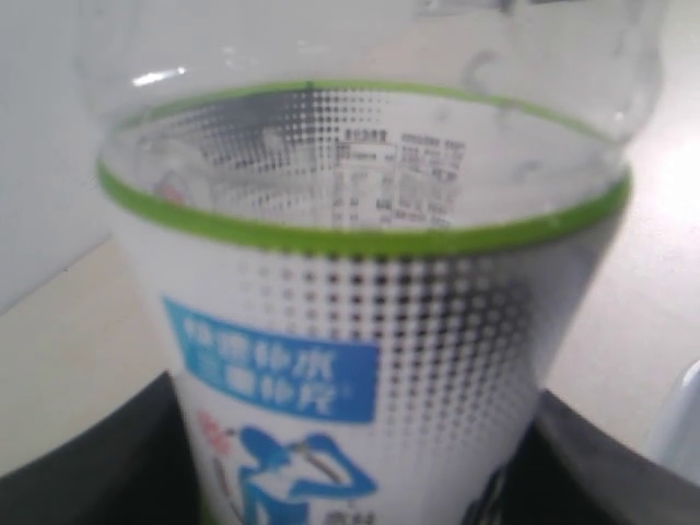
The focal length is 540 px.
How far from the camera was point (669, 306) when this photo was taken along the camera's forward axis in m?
0.230

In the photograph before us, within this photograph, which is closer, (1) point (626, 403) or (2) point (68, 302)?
(1) point (626, 403)

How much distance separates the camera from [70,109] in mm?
316

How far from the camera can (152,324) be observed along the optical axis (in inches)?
11.43

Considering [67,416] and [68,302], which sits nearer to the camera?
[67,416]

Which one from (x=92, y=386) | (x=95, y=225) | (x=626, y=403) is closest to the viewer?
(x=626, y=403)

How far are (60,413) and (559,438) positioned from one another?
0.794ft

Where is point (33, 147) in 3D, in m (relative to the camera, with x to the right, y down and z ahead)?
(-0.176, -0.051, 0.304)

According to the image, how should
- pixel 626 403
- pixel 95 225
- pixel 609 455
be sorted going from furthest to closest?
pixel 95 225
pixel 626 403
pixel 609 455

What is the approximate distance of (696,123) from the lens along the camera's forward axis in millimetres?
356

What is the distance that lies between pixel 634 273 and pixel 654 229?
3.9cm

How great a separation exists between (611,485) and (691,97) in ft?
1.348

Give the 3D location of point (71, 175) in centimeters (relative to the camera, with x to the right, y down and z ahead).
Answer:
(-16.7, -3.8, 32.9)

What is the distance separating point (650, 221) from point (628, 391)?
116 millimetres

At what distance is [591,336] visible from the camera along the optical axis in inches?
8.87

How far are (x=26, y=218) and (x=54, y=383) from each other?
10.4cm

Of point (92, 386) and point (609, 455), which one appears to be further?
point (92, 386)

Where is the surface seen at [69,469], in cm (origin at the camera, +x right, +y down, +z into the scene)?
(-3.2, 2.6, 6.2)

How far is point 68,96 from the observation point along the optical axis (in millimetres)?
313

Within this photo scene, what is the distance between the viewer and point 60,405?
0.827ft

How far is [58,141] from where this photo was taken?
1.034ft

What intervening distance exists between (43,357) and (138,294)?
0.185 feet

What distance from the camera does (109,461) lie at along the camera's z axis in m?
0.064
